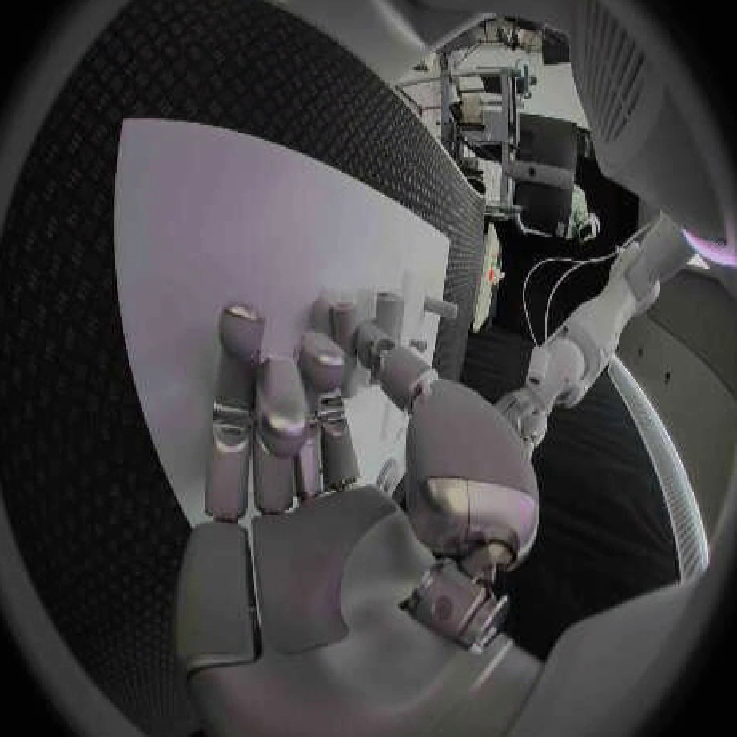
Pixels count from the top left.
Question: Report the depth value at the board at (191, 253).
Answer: approximately 0.067 m

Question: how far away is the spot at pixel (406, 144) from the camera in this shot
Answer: approximately 0.168 m

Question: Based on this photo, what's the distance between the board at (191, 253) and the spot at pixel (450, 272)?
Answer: approximately 0.372 m

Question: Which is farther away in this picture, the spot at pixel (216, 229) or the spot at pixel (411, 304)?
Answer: the spot at pixel (411, 304)

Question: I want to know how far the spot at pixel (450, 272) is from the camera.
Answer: approximately 0.351 m

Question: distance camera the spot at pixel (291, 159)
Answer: approximately 0.090 m

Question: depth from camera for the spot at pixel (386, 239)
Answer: approximately 0.176 m

